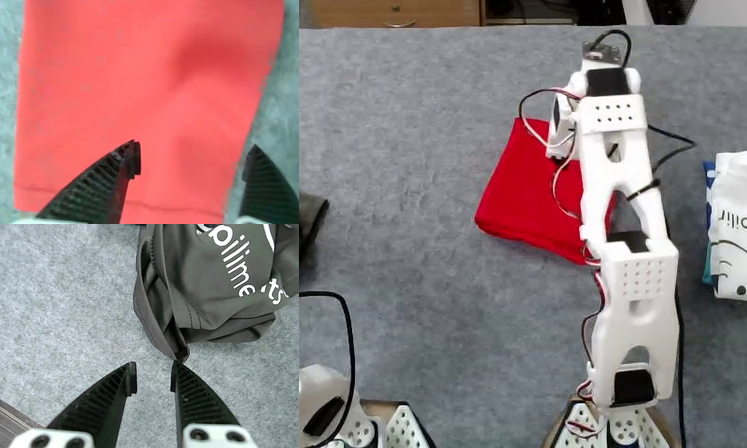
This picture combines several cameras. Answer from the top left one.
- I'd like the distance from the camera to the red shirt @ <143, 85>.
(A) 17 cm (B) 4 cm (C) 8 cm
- A
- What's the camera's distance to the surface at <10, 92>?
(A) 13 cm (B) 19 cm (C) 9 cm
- B
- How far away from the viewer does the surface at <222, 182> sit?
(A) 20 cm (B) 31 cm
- A
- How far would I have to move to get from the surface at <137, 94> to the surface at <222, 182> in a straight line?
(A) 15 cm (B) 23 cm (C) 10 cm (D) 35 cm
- C
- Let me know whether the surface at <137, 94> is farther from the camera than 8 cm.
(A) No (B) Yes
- B
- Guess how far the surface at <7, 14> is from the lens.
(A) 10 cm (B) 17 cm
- B
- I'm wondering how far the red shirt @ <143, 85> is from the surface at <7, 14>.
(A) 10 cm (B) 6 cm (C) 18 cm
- A
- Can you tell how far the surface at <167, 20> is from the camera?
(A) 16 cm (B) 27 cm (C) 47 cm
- A
